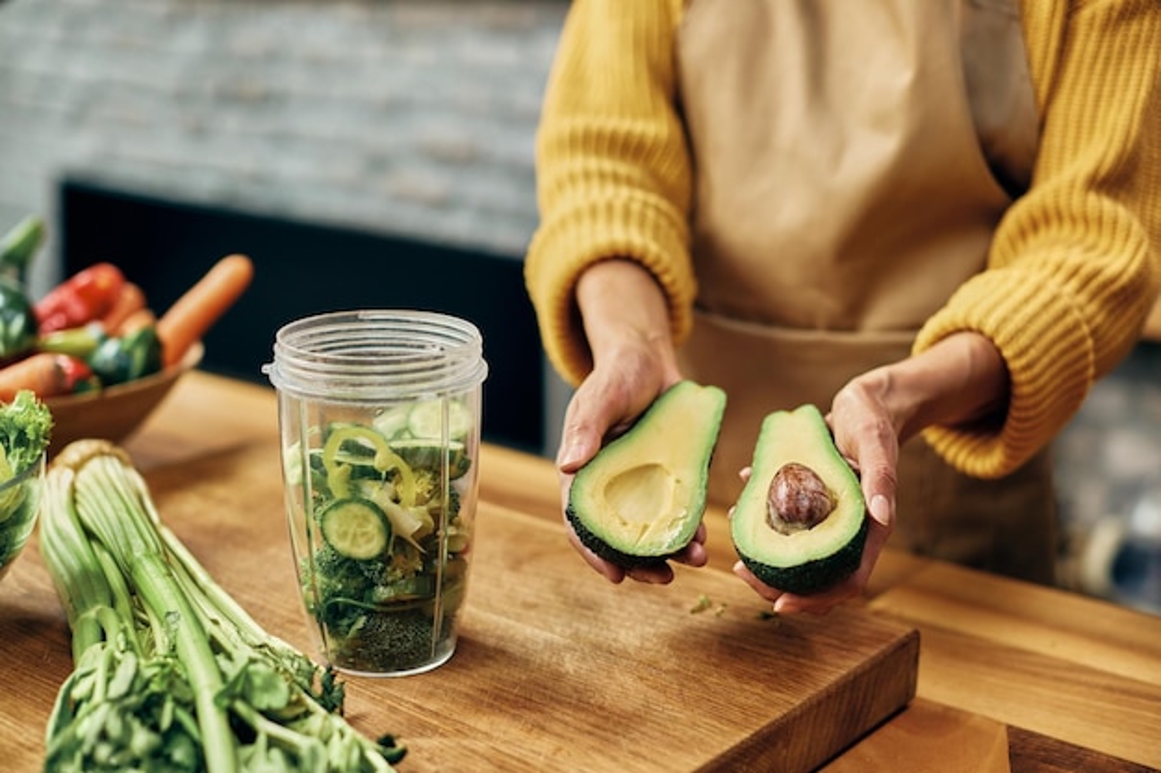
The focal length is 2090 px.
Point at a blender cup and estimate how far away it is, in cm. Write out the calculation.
Location: (379, 481)
Edges: (375, 310), (386, 673)
Span in pixels = √((386 − 375)² + (673 − 310)²) = 363 px
Real span ≈ 18.5 cm
Depth = focal length × real span / span in pixels = 2090 × 18.5 / 363 = 106.5 cm
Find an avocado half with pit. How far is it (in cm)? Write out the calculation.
Location: (800, 506)
Edges: (796, 408), (803, 594)
Span in pixels = √((803 − 796)² + (594 − 408)²) = 186 px
Real span ≈ 9.3 cm
Depth = focal length × real span / span in pixels = 2090 × 9.3 / 186 = 104.5 cm
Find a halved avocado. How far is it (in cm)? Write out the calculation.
Location: (650, 479)
Edges: (599, 555), (713, 386)
Span in pixels = √((713 − 599)² + (555 − 386)²) = 204 px
Real span ≈ 10.7 cm
Depth = focal length × real span / span in pixels = 2090 × 10.7 / 204 = 109.6 cm
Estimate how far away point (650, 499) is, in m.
1.099
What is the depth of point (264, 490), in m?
1.344
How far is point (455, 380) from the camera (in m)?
1.068
